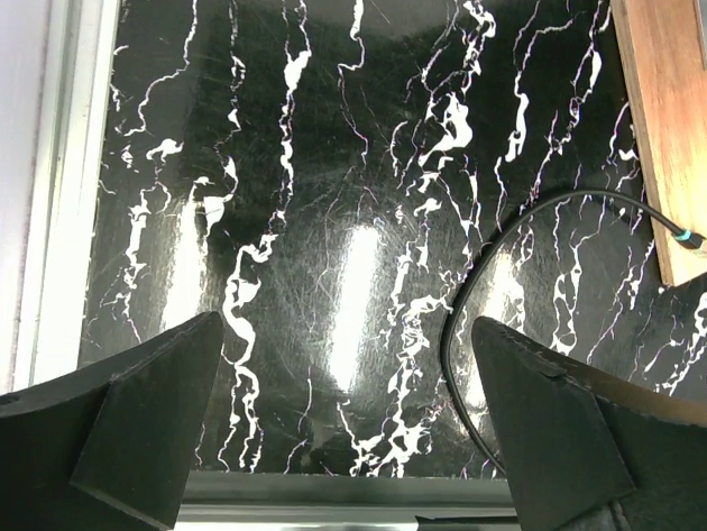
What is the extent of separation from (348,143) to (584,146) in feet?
0.66

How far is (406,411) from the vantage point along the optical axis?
360mm

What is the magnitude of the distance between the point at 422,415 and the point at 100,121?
1.052 ft

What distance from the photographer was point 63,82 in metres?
0.27

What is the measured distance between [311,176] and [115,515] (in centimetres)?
25.5

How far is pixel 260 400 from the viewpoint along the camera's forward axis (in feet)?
1.08

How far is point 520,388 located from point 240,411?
0.27 metres

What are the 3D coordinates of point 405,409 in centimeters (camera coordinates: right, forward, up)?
(4.3, 36.0, -11.9)

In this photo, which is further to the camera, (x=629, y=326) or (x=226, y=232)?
(x=629, y=326)

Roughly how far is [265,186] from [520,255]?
0.698 ft

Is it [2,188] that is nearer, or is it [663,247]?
[2,188]

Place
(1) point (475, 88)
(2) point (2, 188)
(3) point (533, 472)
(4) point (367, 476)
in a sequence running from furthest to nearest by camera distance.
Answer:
1. (4) point (367, 476)
2. (1) point (475, 88)
3. (2) point (2, 188)
4. (3) point (533, 472)

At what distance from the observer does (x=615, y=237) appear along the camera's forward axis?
0.38 metres

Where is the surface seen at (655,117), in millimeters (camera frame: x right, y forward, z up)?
(249, 358, 122)

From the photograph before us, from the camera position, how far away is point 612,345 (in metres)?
0.40

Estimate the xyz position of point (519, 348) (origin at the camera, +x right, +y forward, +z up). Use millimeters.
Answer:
(42, 110, -21)

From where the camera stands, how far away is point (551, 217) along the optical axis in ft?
1.20

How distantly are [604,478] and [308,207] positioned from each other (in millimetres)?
266

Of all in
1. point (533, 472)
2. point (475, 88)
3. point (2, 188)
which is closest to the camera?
point (533, 472)

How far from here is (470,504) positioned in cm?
39.6

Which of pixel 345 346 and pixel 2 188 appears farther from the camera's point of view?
pixel 345 346

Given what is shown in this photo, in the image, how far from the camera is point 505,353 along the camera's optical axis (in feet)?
0.39

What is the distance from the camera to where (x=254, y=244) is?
0.31 metres
